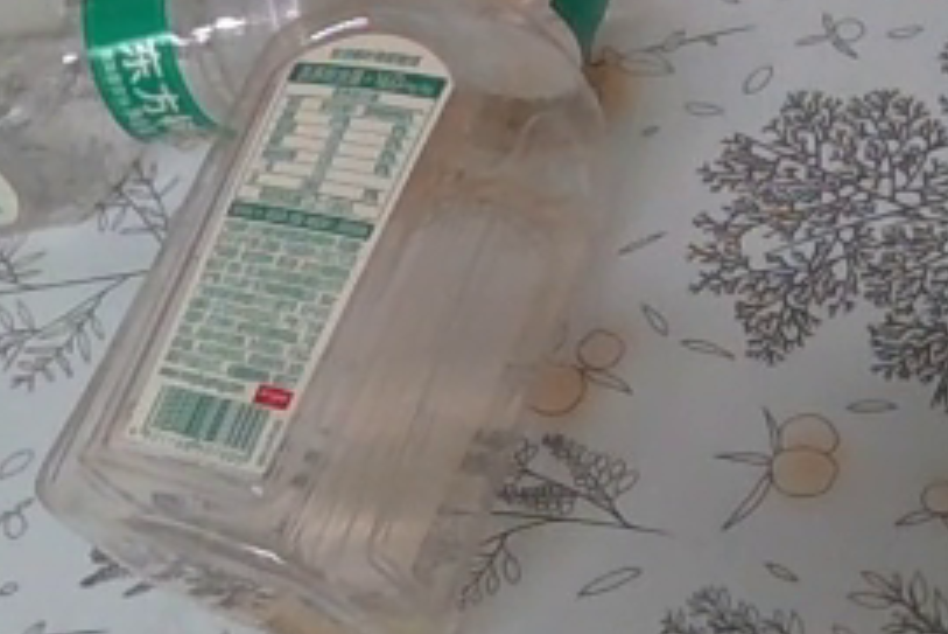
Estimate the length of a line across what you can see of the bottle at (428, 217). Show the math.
Real size ≈ 6.4 cm
Opposite edges: (236, 136), (574, 279)
Size in the image = sqrt((574 - 236)^2 + (279 - 136)^2) = 367 px
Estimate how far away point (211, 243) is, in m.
0.216
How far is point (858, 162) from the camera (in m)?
0.255
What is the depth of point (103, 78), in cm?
27.3
